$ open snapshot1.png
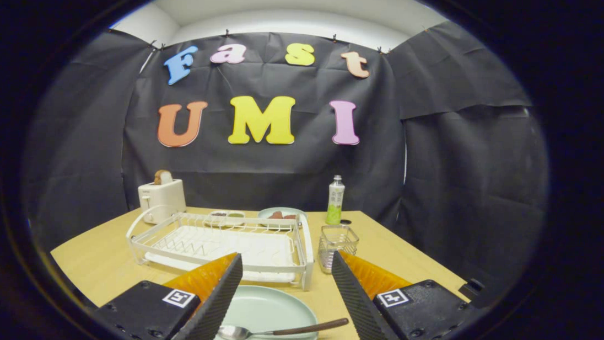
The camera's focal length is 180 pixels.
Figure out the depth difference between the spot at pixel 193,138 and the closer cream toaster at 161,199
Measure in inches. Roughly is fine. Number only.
14
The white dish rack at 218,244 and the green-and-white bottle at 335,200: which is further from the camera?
green-and-white bottle
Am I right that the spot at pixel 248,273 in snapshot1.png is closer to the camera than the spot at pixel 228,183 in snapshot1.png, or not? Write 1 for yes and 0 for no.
1
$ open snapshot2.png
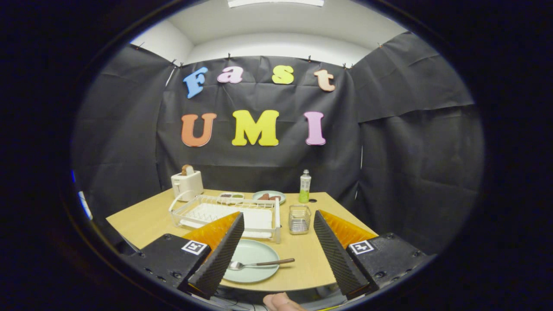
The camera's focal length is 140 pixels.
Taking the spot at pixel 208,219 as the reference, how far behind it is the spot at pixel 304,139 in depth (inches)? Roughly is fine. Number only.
23
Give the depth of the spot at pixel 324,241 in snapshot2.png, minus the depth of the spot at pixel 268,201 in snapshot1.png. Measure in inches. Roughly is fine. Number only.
-32
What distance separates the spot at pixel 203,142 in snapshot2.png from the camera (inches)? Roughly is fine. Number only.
37
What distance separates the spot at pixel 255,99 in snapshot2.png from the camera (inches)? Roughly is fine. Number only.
40
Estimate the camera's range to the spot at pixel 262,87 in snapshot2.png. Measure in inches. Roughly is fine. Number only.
40
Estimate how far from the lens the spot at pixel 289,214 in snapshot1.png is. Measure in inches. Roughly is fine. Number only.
30
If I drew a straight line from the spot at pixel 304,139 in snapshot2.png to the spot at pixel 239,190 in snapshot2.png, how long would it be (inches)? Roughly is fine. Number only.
26
